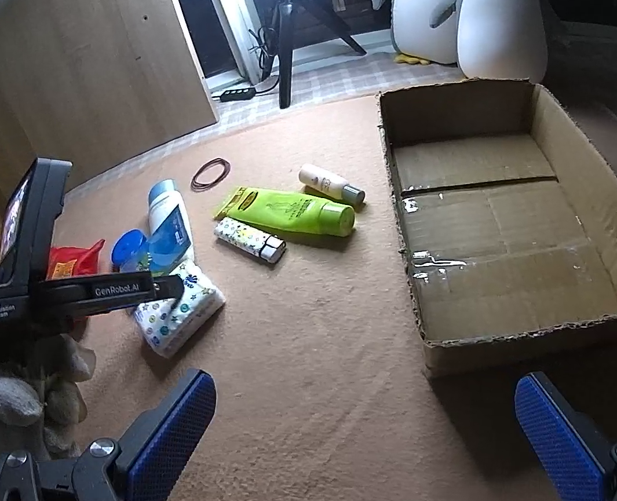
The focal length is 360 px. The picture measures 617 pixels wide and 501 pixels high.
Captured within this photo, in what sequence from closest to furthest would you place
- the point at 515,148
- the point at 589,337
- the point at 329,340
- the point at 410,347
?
the point at 589,337 → the point at 410,347 → the point at 329,340 → the point at 515,148

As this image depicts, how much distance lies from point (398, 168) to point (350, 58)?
34.2 cm

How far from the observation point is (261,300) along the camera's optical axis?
0.298 m

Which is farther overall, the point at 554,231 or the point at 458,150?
the point at 458,150

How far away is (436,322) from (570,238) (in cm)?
14.0

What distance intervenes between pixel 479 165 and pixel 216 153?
333 mm

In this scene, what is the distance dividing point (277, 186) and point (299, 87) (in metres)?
0.240

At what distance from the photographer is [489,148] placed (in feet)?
1.055

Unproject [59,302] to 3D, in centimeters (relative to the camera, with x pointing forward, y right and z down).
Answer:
(16.6, -14.3, 2.6)

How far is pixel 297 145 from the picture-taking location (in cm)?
42.0

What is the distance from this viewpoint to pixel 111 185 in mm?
530

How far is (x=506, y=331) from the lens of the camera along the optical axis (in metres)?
0.214

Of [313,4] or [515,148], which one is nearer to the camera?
[515,148]

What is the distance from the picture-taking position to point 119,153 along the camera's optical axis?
0.559 meters

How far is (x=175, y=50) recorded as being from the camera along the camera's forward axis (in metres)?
0.453

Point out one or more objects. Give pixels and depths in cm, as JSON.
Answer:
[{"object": "cardboard box", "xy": [507, 348], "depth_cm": 16.7}]

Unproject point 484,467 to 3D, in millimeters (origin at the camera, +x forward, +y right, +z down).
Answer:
(171, 104, 134)

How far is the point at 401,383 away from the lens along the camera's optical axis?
0.223 meters
